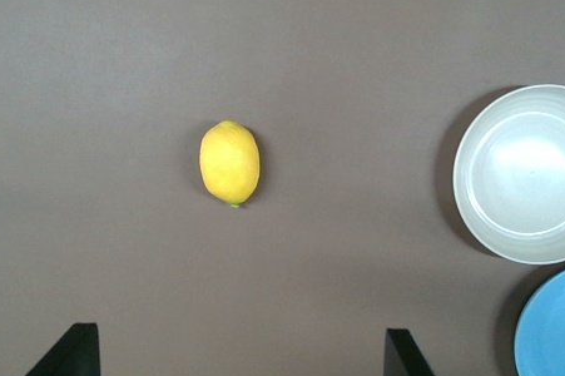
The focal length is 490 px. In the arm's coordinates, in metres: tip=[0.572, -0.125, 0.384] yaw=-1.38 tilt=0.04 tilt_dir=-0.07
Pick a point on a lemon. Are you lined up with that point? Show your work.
Lemon: pixel (228, 149)
Where the gripper would land: (261, 206)
Offset right in the image: about -0.031 m
Offset up in the image: about 0.065 m
Image right, in the arm's axes = (cos(yaw), sin(yaw)) = (cos(-1.38), sin(-1.38)) = (0.190, -0.982)
Image up, in the arm's axes = (-sin(yaw), cos(yaw)) = (0.982, 0.190)
Move = offset right * image right + offset up * image up = -0.031 * (0.190, -0.982) + 0.065 * (0.982, 0.190) = (0.058, 0.043) m
Target = tip + move = (0.572, -0.125) + (0.058, 0.043) = (0.630, -0.082) m
Distance to move = sqrt(0.058^2 + 0.043^2) = 0.072 m
Lined up (within 0.02 m)? 0.072 >= 0.02, so no
